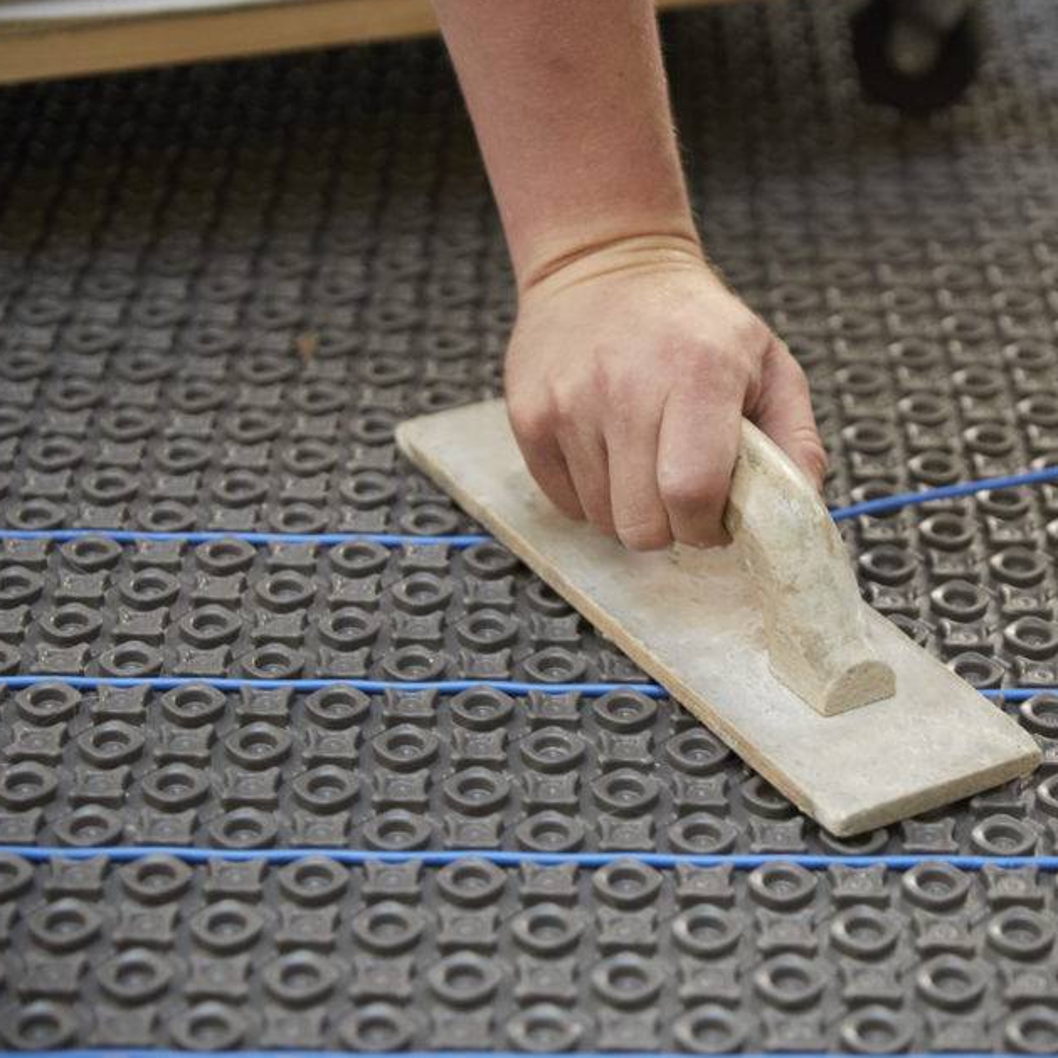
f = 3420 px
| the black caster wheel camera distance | 172 centimeters |
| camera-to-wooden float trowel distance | 125 centimeters |
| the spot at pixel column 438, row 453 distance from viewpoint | 136 centimeters |
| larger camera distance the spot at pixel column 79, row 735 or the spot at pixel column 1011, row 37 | the spot at pixel column 1011, row 37 |
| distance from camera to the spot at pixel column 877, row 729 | 120 centimeters |
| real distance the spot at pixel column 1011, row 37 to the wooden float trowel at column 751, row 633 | 66 centimeters |
